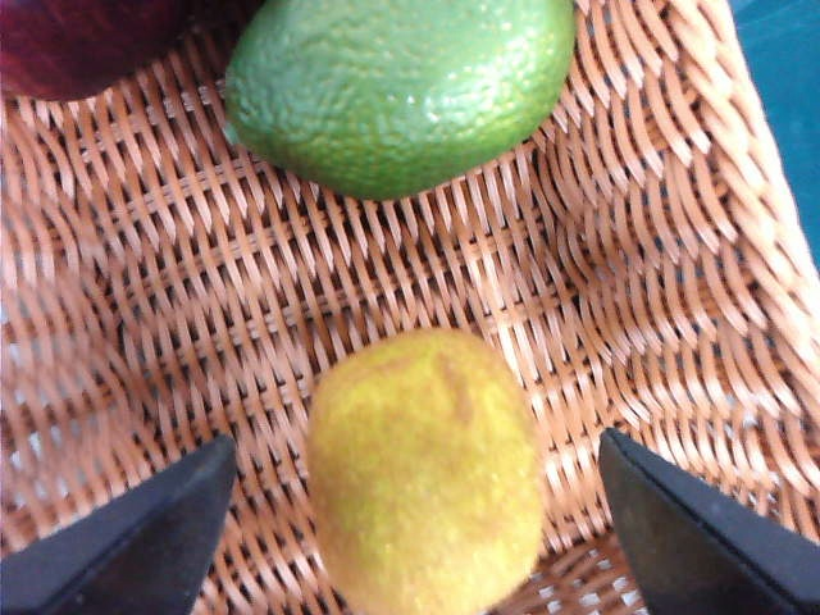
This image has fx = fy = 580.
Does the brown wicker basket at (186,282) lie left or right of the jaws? Left, that's it.
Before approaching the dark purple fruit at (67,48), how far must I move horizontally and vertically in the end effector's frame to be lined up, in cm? It's 7.9 centimetres to the left and 8.0 centimetres up in the gripper's frame.
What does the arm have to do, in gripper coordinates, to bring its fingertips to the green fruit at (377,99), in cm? The fingertips will meet the green fruit at (377,99) after a gripper-frame move of 1.0 centimetres to the left, 6.9 centimetres up and 2.3 centimetres forward.
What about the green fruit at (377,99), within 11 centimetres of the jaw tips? yes
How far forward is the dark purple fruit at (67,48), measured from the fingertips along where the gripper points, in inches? About 1.4 inches along the axis.
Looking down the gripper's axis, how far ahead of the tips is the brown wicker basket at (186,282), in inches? 2.2 inches ahead.
